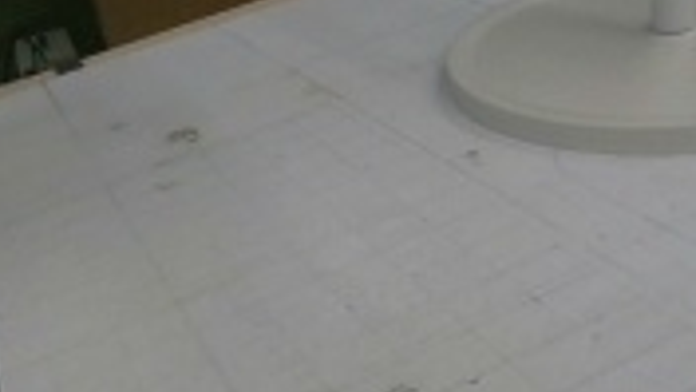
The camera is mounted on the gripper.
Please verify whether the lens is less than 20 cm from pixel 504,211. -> no
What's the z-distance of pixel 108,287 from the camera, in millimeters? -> 319 mm
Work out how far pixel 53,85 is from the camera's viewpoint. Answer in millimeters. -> 555 mm
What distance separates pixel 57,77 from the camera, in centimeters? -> 57.0 cm
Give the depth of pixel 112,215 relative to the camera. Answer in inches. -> 14.7 in
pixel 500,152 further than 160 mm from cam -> yes
